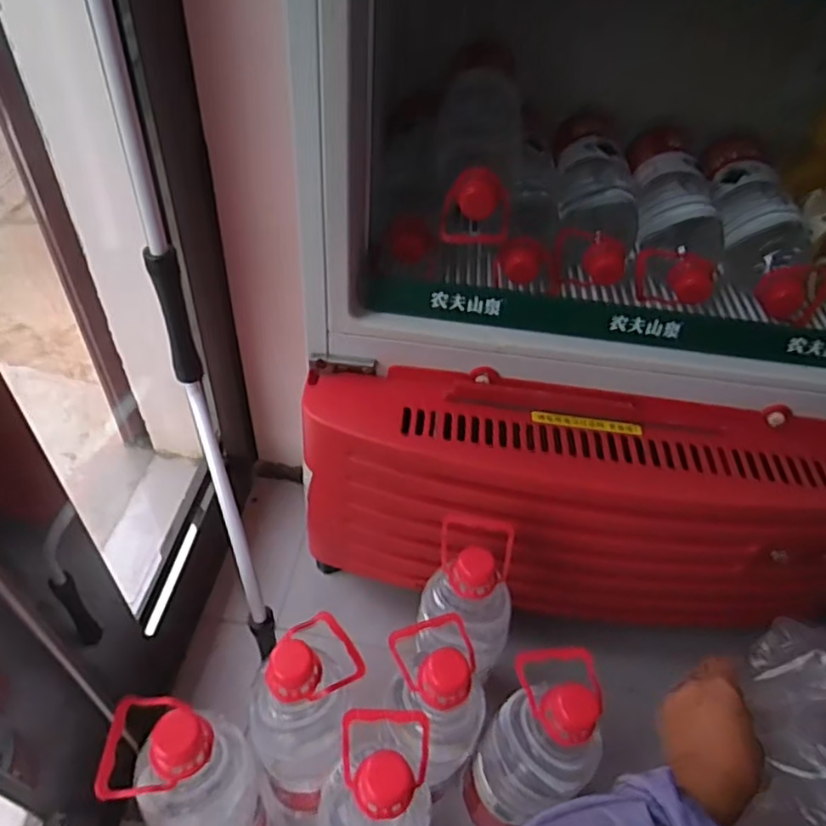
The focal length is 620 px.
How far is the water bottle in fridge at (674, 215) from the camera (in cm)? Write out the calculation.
Endpoints: (672, 126), (682, 305)
Actual size: about 19.6 cm
Size in pixels = sqrt((682 - 672)^2 + (305 - 126)^2) = 179 px
Depth = focal length * actual size / size in pixels = 620 * 19.6 / 179 = 67.9 cm
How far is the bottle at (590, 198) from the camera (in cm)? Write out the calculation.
Endpoints: (595, 111), (597, 285)
Actual size: about 19.5 cm
Size in pixels = sqrt((597 - 595)^2 + (285 - 111)^2) = 174 px
Depth = focal length * actual size / size in pixels = 620 * 19.5 / 174 = 69.5 cm
